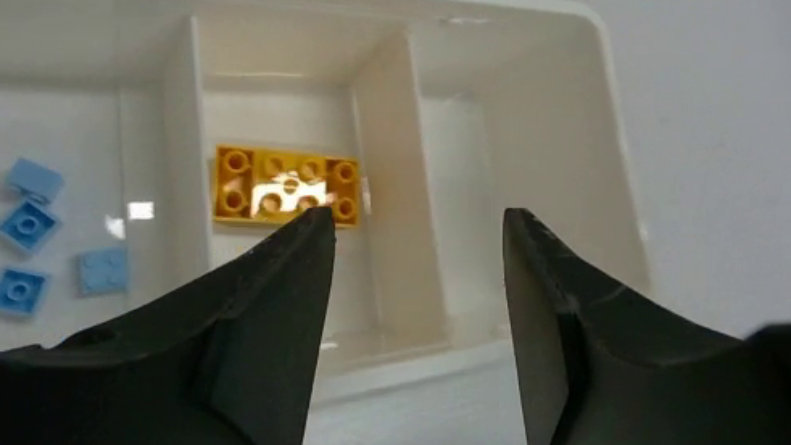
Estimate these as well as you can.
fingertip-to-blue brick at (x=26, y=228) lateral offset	15.1 centimetres left.
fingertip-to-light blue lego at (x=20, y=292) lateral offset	15.0 centimetres left.
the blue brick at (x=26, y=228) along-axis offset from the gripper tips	4.3 centimetres.
